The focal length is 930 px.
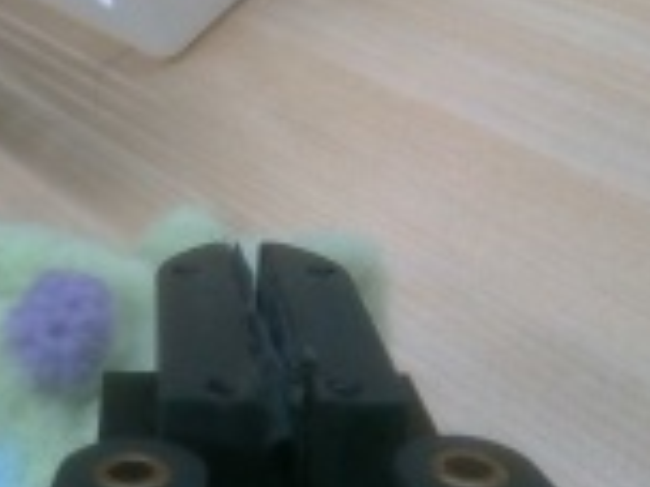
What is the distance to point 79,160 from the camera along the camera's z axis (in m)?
0.22

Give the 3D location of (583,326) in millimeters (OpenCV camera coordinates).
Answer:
(42, 14, 166)

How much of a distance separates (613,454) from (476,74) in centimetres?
8.7

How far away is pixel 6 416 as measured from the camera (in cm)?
9.8

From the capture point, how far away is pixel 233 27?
23.3 cm

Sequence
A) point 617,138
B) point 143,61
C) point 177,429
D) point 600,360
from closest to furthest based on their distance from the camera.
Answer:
point 177,429 → point 600,360 → point 617,138 → point 143,61

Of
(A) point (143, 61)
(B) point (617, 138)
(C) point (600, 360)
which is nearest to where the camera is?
(C) point (600, 360)

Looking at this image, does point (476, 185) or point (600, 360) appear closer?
point (600, 360)

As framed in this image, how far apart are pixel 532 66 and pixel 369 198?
0.146 feet

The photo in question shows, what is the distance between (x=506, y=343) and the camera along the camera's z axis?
0.17 meters

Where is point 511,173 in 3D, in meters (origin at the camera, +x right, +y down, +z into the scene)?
(0.035, -0.013, 0.188)

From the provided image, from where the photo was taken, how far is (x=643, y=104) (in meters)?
0.19

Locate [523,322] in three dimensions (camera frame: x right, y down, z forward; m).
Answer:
(0.033, 0.014, 0.169)

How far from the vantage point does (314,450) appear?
0.07 meters

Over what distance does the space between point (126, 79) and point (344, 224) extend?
78 mm

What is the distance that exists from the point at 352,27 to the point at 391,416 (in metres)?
0.16

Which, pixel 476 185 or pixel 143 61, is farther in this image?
pixel 143 61

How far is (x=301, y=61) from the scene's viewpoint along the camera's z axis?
0.22 m

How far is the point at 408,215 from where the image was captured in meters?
0.19

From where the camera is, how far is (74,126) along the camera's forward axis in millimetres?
226

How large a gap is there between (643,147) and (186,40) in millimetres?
106
